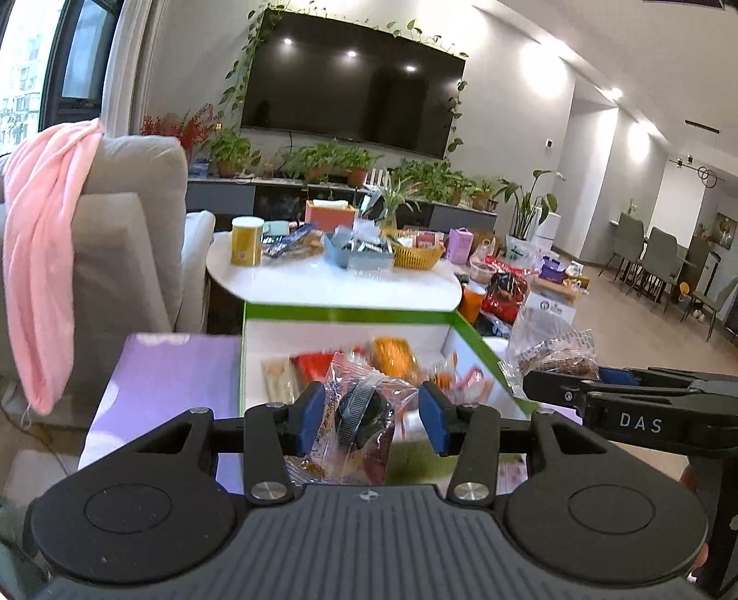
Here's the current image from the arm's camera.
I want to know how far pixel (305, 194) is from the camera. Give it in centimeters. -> 222.6 cm
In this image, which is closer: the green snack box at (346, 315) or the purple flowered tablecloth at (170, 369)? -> The purple flowered tablecloth
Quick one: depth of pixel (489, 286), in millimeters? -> 1050 mm
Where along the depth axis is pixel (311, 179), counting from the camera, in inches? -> 88.7 in
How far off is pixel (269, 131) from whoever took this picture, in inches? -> 82.8 in
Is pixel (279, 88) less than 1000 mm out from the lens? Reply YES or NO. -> NO
